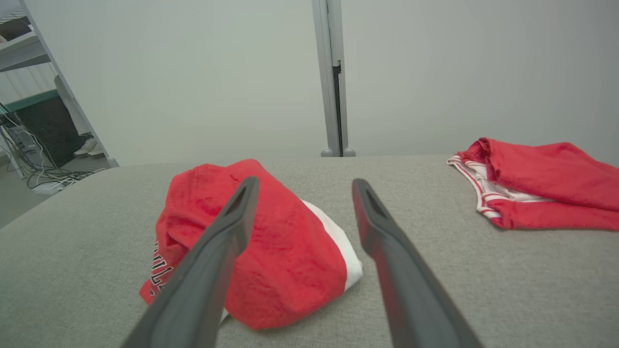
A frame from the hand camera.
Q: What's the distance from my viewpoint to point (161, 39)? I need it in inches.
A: 27.4 in
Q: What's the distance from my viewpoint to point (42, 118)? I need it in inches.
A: 64.9 in
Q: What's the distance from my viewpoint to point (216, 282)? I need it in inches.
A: 2.5 in
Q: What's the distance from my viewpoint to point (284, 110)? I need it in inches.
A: 28.5 in
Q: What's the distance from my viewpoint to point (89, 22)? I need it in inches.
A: 28.2 in
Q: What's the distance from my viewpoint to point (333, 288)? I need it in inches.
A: 7.6 in
